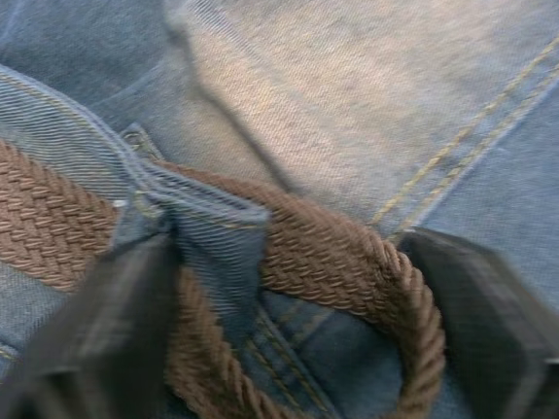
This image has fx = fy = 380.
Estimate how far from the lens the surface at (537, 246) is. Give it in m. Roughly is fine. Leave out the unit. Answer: 0.10
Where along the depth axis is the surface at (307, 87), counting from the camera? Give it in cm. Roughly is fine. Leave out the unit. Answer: 11
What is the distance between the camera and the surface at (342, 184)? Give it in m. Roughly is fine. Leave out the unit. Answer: 0.10
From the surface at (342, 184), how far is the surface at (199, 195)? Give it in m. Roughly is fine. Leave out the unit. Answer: 0.04
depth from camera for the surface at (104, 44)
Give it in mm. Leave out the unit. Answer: 128
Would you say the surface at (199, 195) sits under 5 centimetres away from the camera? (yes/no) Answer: no
